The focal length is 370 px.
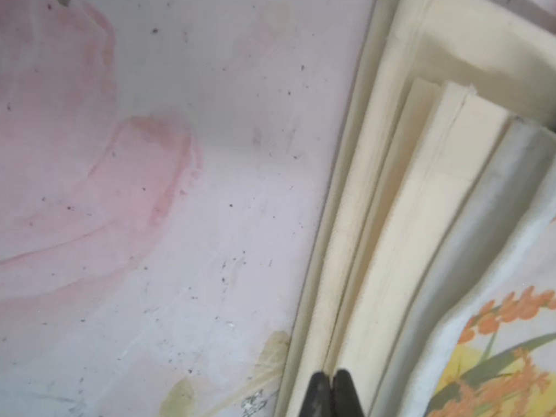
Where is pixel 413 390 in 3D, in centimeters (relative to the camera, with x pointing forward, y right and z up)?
(15.3, 5.8, -7.1)

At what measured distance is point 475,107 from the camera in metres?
0.122

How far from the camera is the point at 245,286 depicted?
6.26 inches

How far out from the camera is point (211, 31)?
0.432 feet

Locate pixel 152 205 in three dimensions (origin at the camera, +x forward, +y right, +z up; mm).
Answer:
(145, -45, 2)

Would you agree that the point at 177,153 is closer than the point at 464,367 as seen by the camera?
Yes

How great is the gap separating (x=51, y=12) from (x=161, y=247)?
0.080 metres

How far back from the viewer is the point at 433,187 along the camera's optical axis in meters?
0.132

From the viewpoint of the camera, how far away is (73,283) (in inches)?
5.84

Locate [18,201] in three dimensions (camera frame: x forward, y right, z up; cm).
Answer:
(13.8, -8.5, 0.3)

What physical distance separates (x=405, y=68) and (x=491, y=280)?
0.085m

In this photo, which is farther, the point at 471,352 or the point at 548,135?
the point at 471,352

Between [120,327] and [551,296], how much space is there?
0.184 metres

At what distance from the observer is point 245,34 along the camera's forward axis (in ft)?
0.437

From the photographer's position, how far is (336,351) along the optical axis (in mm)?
161

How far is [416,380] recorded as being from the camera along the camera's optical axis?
0.499 feet

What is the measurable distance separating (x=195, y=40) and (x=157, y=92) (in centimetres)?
2.2

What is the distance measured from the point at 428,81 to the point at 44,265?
6.11 inches

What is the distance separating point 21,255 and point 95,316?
3.2 cm

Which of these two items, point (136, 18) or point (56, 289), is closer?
point (136, 18)

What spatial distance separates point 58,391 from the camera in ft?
0.521
